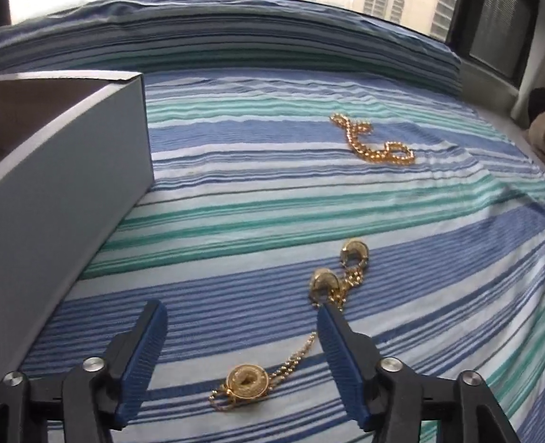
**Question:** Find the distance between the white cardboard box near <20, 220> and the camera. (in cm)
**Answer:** 10.4 centimeters

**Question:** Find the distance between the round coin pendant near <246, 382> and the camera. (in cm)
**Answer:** 13.8 centimeters

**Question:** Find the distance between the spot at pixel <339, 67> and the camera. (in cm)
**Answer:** 53.7 centimeters

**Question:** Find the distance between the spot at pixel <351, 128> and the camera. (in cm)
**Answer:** 34.8 centimeters

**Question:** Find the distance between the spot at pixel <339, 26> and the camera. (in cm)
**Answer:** 48.8 centimeters

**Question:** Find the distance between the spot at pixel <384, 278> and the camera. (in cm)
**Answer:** 20.7 centimeters

